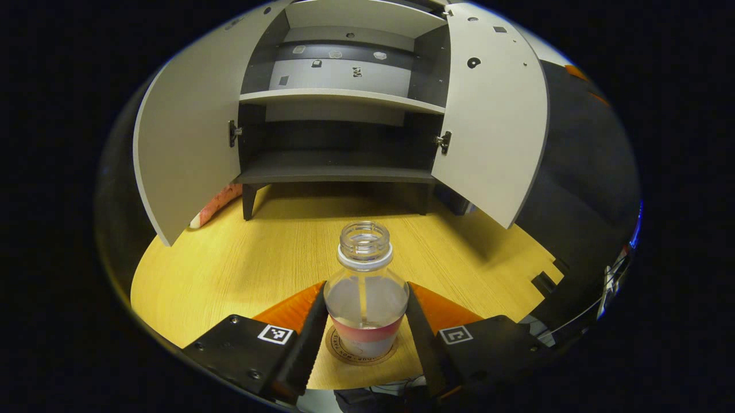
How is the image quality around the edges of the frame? The edges are dark and strongly curved, as if seen through a fisheye lens.
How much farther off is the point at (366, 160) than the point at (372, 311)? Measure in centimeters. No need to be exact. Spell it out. Thirty-three centimetres
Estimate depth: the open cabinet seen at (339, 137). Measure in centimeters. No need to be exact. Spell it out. Fifty-two centimetres
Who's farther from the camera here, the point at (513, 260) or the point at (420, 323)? The point at (513, 260)
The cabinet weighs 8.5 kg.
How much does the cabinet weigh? The cabinet weighs 8.5 kg.
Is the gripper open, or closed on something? Closed on something
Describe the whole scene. A gripper with black and orange fingers holds a clear, uncapped bottle over a yellow wood surface. Behind it stands a cabinet with white doors swung open, showing a dark interior with mostly empty shelves. The area around the wood surface is dark.
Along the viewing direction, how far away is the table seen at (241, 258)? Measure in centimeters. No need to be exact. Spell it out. Twenty-six centimetres
